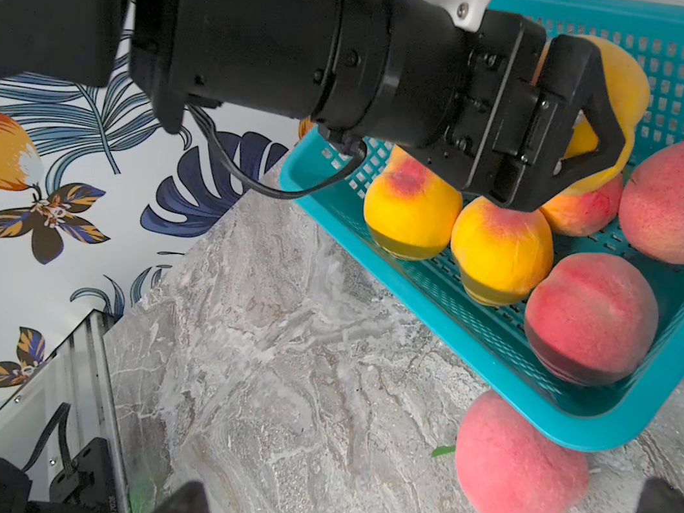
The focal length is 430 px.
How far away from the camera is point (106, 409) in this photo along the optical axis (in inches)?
22.22

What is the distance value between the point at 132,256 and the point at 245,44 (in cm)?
57.9

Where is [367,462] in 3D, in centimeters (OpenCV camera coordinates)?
(2.3, 15.2, 34.5)

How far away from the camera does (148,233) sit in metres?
0.67

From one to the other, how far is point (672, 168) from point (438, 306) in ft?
0.55

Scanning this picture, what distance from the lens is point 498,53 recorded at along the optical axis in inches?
6.82

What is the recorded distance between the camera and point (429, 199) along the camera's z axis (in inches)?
12.83

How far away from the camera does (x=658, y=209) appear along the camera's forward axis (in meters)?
0.23

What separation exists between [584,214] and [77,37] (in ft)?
0.93

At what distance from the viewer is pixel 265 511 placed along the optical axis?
0.38 meters

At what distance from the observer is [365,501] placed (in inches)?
13.06

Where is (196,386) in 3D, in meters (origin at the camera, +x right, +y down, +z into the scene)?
(-0.148, 0.129, 0.502)

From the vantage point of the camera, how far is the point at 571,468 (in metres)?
0.22

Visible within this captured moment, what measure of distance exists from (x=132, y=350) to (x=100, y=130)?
251 millimetres

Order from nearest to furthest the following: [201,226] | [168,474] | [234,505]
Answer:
[234,505]
[168,474]
[201,226]

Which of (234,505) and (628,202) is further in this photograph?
(234,505)

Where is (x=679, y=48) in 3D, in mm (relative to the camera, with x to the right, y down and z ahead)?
(229, -133, 256)

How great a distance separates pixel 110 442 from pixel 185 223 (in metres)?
0.28

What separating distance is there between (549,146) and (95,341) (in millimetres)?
642

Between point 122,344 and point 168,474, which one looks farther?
point 122,344

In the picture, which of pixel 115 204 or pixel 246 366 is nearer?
pixel 246 366

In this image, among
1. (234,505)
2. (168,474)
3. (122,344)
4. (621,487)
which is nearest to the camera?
(621,487)

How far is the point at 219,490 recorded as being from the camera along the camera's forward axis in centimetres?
41.7
